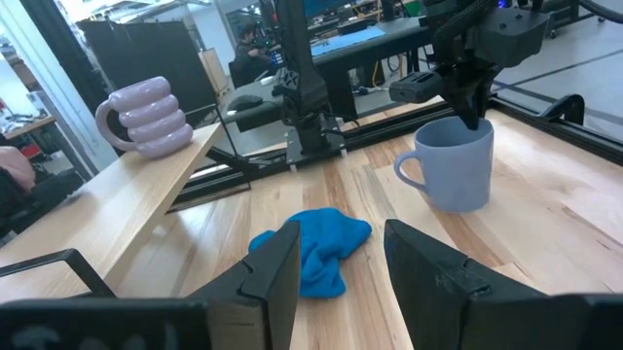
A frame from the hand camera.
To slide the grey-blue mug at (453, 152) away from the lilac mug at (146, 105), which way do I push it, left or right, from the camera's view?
right
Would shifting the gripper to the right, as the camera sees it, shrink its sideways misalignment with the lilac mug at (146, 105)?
no
